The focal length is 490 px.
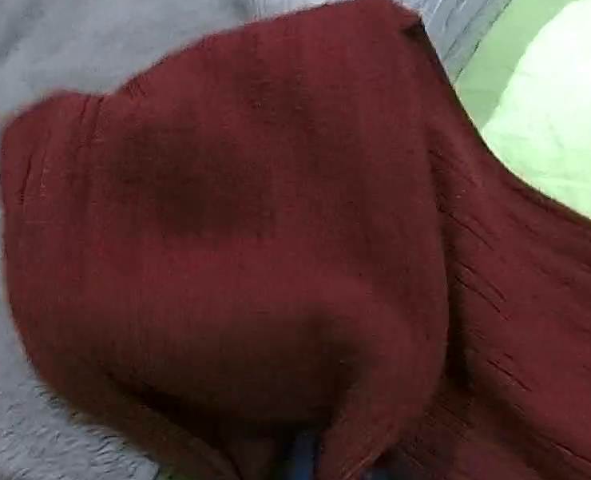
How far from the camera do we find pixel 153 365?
0.098m

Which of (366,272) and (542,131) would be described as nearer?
(366,272)

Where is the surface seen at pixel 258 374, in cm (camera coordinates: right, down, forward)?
(-0.8, 2.7, 9.8)

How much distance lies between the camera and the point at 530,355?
109mm

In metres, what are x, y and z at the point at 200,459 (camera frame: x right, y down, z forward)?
(-0.024, 0.052, 0.110)

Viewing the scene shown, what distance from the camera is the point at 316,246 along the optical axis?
0.334ft

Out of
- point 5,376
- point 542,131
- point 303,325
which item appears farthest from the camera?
point 542,131

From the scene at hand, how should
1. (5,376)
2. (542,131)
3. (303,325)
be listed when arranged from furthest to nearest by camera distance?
1. (542,131)
2. (5,376)
3. (303,325)

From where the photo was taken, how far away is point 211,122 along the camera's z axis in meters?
0.107

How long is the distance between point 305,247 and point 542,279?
6.8 centimetres

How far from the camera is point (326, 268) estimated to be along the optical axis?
0.100 m

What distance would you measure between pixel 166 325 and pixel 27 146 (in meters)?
0.064

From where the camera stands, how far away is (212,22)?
0.187 m

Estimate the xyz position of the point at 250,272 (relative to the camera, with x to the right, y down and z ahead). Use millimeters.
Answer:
(-9, 6, 100)

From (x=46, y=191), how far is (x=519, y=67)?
0.188m

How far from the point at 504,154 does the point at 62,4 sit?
0.238 m

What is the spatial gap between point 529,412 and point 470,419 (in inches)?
0.59

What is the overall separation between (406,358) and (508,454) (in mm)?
40

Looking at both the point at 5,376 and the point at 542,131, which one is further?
the point at 542,131

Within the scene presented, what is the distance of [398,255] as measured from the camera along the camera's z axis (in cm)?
10.0

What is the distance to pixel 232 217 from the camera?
0.105 m

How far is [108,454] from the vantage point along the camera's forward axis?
0.380ft

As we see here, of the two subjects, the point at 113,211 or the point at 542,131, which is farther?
the point at 542,131
